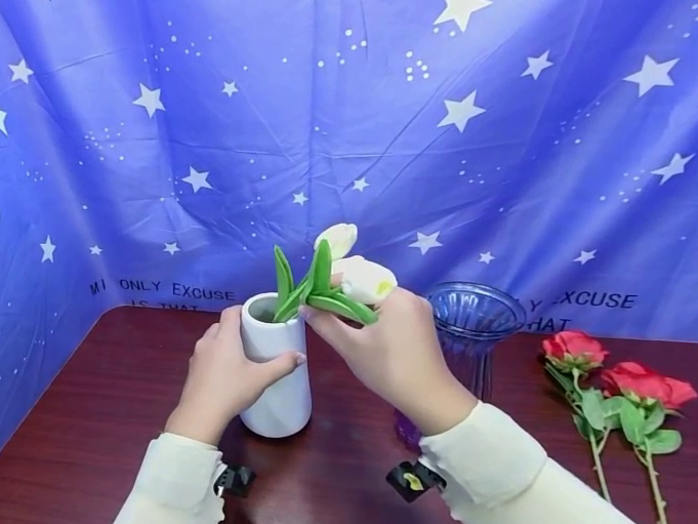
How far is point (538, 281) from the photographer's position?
80.3cm

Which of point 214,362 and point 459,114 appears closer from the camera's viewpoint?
point 214,362

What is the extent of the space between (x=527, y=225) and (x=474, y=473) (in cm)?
49.6

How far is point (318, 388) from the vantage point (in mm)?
706

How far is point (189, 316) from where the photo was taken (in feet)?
2.731

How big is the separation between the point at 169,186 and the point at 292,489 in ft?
1.571

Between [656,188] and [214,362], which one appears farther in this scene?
[656,188]

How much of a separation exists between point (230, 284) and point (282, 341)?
0.304 meters

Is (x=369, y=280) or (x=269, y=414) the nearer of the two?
(x=369, y=280)

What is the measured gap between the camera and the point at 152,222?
2.322 ft

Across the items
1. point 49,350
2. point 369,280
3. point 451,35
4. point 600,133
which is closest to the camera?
point 369,280

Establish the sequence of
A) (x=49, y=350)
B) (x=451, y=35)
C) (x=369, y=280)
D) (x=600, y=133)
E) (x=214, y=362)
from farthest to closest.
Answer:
1. (x=600, y=133)
2. (x=49, y=350)
3. (x=451, y=35)
4. (x=214, y=362)
5. (x=369, y=280)

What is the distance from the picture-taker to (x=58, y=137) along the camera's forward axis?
23.46 inches

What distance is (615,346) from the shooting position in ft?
2.820

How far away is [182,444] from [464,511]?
228mm

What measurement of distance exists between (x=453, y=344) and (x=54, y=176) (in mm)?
577

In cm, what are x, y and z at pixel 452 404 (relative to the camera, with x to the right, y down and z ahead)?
(7.4, 11.7, 38.4)

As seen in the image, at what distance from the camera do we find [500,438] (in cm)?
35.9

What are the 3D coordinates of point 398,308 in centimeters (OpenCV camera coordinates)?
(3.7, 4.0, 39.7)

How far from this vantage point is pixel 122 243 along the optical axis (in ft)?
2.407

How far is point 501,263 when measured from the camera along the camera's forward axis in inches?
31.75

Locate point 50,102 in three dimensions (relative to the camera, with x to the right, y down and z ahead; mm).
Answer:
(-384, -235, 566)

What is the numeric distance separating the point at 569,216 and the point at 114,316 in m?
0.729
